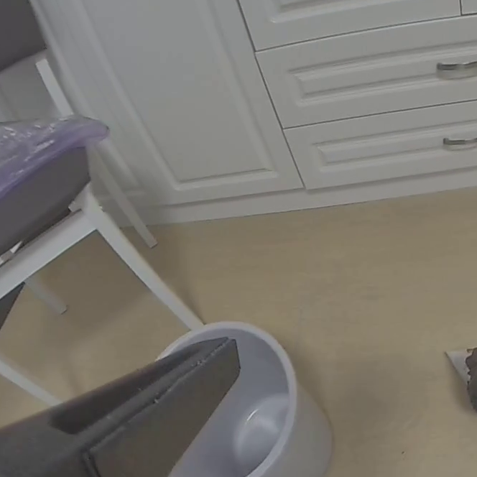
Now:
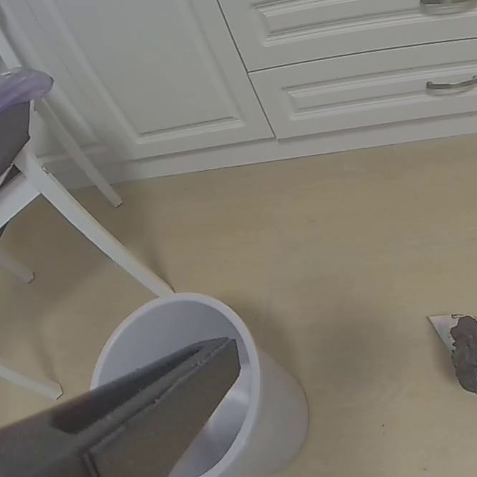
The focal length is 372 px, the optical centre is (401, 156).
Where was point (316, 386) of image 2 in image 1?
[340, 415]
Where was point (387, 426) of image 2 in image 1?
[407, 452]
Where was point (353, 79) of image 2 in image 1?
[377, 136]
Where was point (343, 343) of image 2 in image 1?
[366, 376]
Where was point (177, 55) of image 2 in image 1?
[219, 112]
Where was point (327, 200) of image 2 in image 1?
[353, 246]
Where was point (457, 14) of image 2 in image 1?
[469, 77]
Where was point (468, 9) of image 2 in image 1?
out of view
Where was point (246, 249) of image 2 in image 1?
[276, 290]
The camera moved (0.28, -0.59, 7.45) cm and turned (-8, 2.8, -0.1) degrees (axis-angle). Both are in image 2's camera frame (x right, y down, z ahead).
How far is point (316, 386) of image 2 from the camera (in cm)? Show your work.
In image 1: (340, 415)
Lens distortion: too large to triangulate
Estimated depth: about 52.3 cm
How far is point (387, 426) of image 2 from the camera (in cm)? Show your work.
In image 1: (407, 452)
Lens distortion: too large to triangulate
Estimated depth: about 47.5 cm
